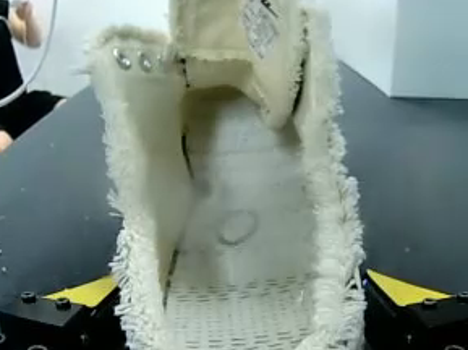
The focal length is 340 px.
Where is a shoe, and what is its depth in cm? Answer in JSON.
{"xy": [238, 258], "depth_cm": 13.0}
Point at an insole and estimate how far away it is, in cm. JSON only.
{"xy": [238, 307], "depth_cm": 11.0}
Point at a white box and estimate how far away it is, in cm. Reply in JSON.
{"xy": [421, 33], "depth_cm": 32.0}
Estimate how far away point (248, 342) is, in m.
0.096
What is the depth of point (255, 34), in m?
0.164
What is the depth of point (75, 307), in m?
0.074
